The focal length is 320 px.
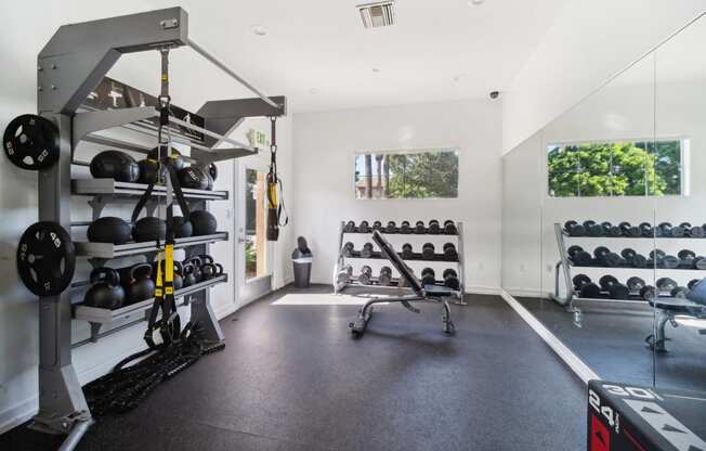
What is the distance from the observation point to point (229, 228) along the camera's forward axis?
392 centimetres

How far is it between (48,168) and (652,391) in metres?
3.02

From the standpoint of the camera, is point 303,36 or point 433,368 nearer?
point 433,368

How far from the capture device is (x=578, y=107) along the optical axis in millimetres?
2572

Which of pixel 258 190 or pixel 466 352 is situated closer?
pixel 466 352

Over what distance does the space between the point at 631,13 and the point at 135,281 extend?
3563mm

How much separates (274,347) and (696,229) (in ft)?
10.1

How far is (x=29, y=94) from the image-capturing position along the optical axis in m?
1.97

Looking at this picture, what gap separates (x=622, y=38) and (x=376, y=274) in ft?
13.6

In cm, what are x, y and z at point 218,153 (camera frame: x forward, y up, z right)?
(305, 68, -128)

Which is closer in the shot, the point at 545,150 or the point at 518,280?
the point at 545,150

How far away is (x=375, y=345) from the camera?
10.2ft

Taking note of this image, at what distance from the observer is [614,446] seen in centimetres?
103

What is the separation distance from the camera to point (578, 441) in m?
1.77

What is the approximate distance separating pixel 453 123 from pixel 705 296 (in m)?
4.04

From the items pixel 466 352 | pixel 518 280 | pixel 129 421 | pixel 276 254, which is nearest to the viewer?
pixel 129 421

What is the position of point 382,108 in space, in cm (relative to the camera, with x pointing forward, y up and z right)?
(544, 197, 50)

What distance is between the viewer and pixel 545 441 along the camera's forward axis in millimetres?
1779

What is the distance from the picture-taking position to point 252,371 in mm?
2562

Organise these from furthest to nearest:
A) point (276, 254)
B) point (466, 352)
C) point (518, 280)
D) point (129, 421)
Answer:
1. point (276, 254)
2. point (518, 280)
3. point (466, 352)
4. point (129, 421)

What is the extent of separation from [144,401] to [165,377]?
288 millimetres

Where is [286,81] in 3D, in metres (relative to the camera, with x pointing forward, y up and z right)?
(4.35, 1.94, -0.90)

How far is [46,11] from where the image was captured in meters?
2.04
